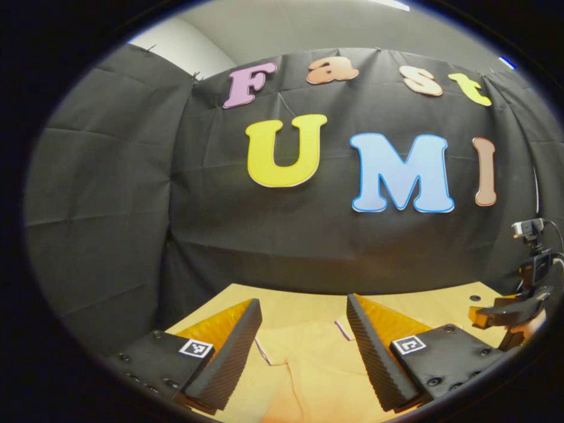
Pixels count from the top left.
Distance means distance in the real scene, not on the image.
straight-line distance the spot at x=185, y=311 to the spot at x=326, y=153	1256 mm
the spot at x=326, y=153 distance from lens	687 mm
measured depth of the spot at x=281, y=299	647 mm
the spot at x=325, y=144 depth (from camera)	692 mm
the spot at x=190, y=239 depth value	882 mm
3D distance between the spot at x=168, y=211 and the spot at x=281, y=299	806 mm
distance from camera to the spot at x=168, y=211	942 mm
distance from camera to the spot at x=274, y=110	799 mm
